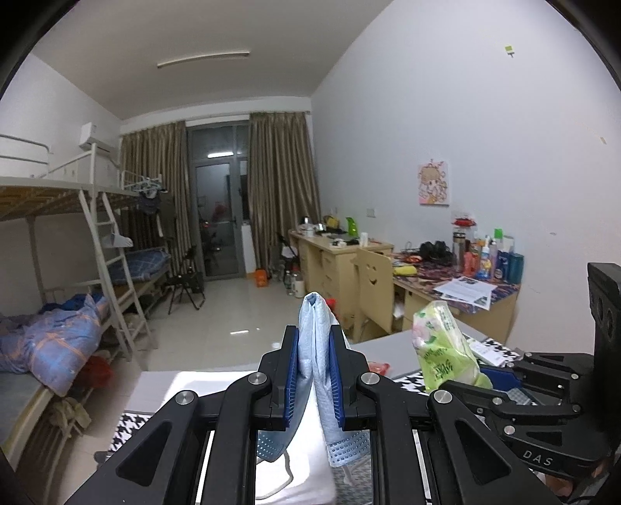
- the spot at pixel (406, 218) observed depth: 1.8 metres
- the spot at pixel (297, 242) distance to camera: 3.4 metres
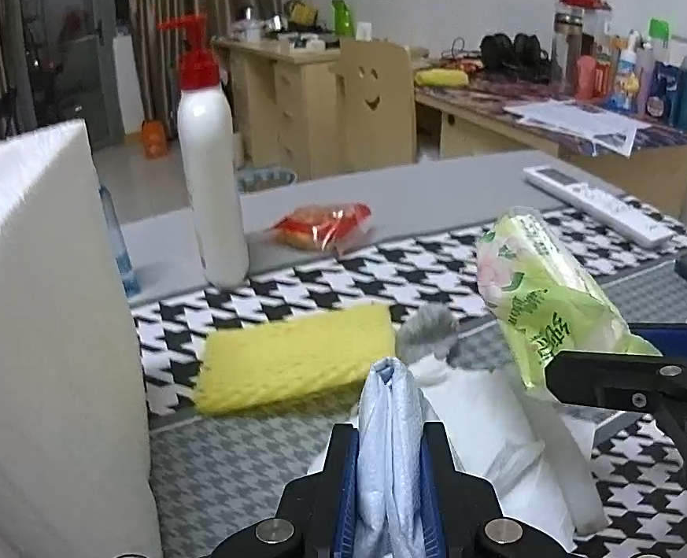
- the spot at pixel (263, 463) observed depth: 0.2 metres
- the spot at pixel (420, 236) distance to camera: 0.4 metres
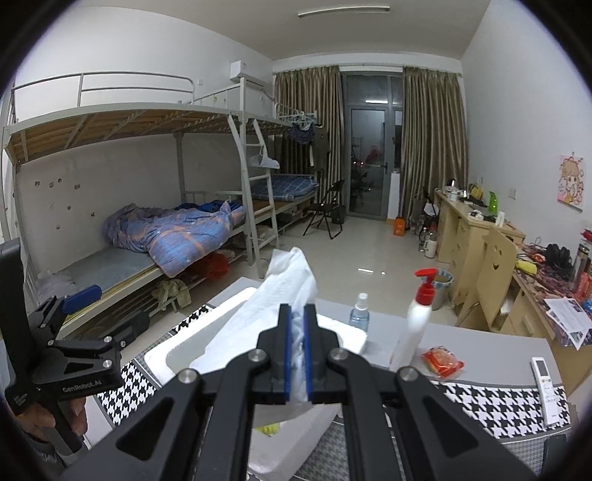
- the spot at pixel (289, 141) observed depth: 3.7 metres
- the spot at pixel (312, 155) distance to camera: 3.2 metres
